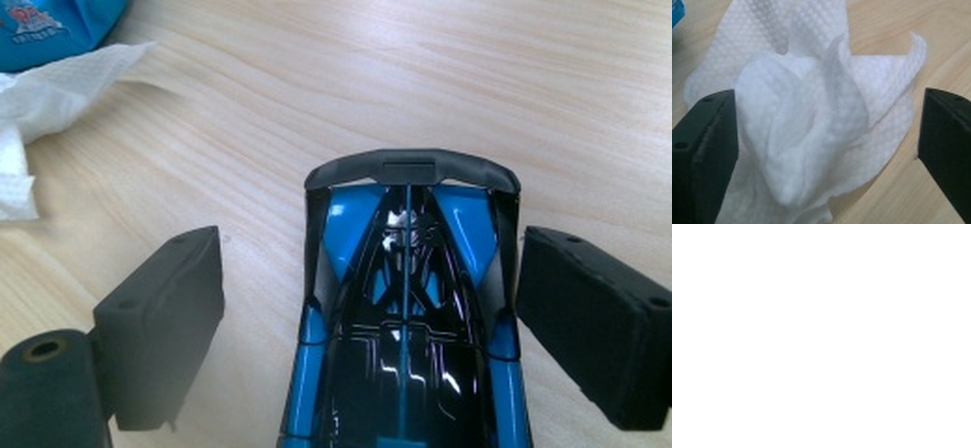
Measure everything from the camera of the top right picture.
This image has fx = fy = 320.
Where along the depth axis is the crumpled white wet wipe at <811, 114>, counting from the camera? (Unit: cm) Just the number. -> 8.7
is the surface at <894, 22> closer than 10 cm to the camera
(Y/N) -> N
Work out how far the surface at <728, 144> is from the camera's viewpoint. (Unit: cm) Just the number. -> 8.5
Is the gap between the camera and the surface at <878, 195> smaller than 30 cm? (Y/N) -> Y
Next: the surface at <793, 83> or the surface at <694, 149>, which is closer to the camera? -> surface at <694, 149>
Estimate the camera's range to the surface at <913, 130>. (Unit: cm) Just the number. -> 15.5
